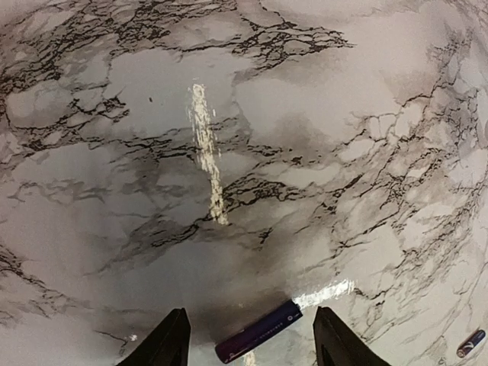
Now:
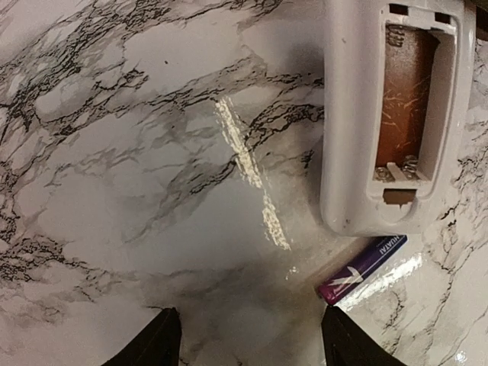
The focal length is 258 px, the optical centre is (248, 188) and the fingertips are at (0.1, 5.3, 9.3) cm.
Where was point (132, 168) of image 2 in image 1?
[98, 208]
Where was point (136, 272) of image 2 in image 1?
[91, 302]
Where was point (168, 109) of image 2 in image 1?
[143, 155]
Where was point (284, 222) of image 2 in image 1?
[229, 286]
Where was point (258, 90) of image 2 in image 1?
[235, 157]
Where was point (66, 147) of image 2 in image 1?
[34, 164]
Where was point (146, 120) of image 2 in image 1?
[119, 162]
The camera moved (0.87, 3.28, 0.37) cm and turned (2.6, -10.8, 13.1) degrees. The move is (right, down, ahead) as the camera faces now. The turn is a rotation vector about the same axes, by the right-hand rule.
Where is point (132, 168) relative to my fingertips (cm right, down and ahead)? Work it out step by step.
Same point in image 1: (98, 208)
Lens distortion: too large to triangulate
Estimated depth ≈ 10.0 cm
Right of the camera ≈ -4.9 cm
Down from the camera ≈ -0.8 cm
Offset = (right, down, depth) − fingertips = (-4.9, -0.8, 10.0) − (0.1, 5.3, 9.3) = (-5.0, -6.1, 0.7) cm
Between the fingers? no
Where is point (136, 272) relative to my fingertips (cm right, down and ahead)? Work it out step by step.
Same point in image 1: (91, 302)
Lens distortion: too large to triangulate
Estimated depth ≈ 9.7 cm
Right of the camera ≈ -4.7 cm
Down from the camera ≈ 3.5 cm
Offset = (right, down, depth) − fingertips = (-4.7, 3.5, 9.7) − (0.1, 5.3, 9.3) = (-4.8, -1.8, 0.4) cm
Between the fingers? maybe
